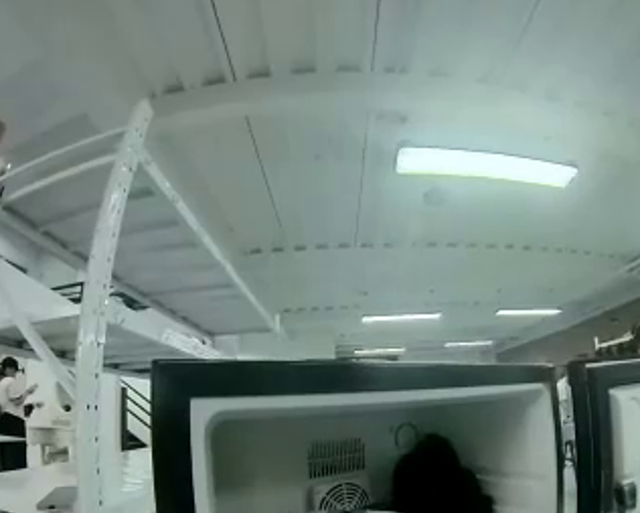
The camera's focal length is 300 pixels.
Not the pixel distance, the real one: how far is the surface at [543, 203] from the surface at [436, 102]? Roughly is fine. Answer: 1.7 m
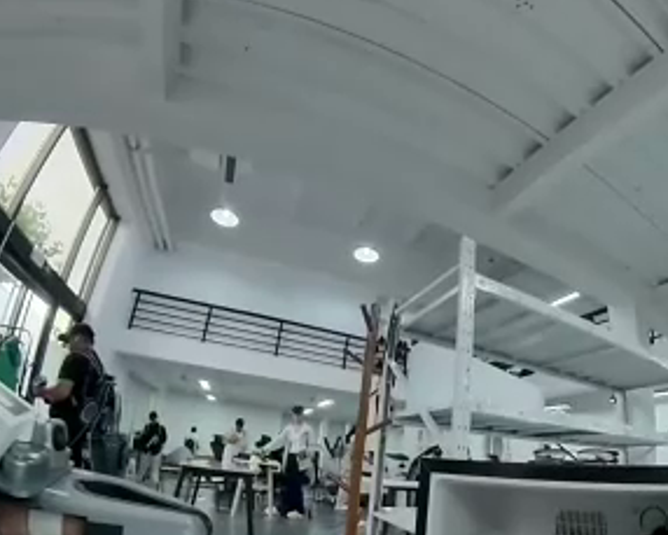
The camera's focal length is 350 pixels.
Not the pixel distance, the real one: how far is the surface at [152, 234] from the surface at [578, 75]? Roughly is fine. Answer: 7.4 m
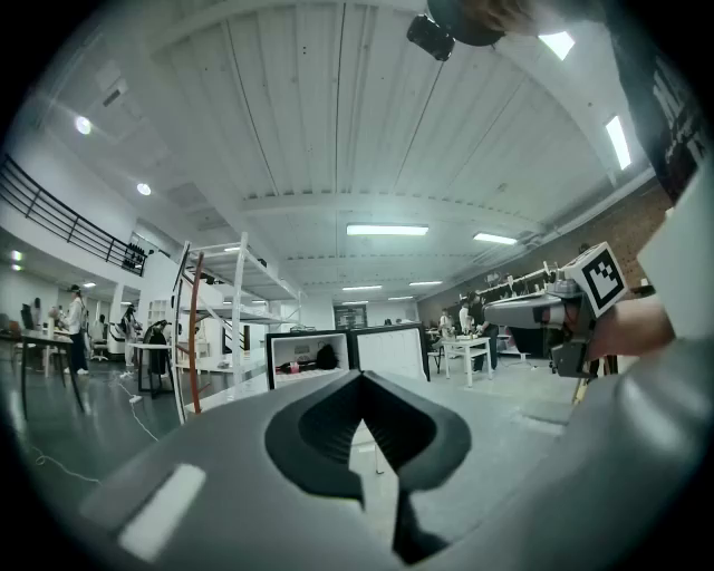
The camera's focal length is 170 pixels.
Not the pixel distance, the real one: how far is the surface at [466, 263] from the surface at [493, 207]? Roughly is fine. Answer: 2.4 m
